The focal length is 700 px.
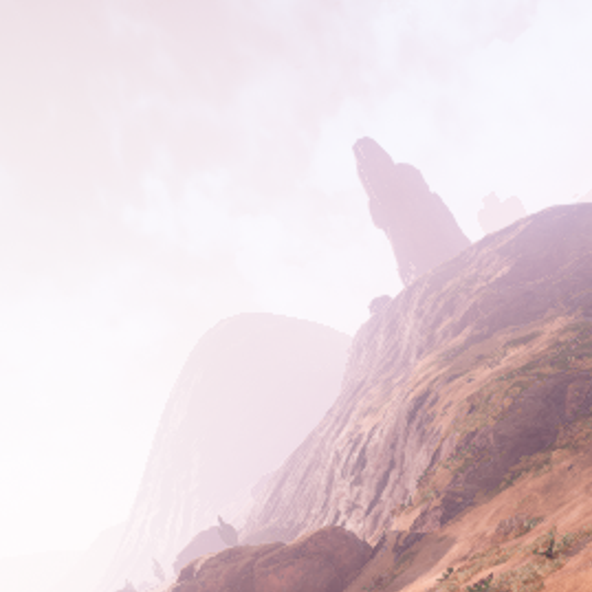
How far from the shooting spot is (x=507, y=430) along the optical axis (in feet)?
119

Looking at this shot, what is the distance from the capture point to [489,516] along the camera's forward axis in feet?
95.8

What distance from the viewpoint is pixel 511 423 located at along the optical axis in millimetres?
36361

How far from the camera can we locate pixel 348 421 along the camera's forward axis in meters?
73.7

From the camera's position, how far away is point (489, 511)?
29.8 meters

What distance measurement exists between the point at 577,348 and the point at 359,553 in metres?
20.4

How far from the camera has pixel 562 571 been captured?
16.6 m

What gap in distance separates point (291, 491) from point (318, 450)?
5.32 metres

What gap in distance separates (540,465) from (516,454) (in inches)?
99.4

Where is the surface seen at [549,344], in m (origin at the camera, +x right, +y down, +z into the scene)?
(18.22, 3.61, 47.97)

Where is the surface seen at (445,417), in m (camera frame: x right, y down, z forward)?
(10.02, 8.17, 44.91)

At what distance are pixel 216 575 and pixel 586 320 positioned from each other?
34.4 meters

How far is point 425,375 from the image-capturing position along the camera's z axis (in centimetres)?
5908

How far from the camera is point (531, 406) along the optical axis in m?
37.2

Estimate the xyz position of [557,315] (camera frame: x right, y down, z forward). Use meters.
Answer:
(22.82, 1.90, 58.16)

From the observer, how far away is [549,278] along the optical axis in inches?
2661

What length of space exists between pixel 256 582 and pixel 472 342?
3472 cm
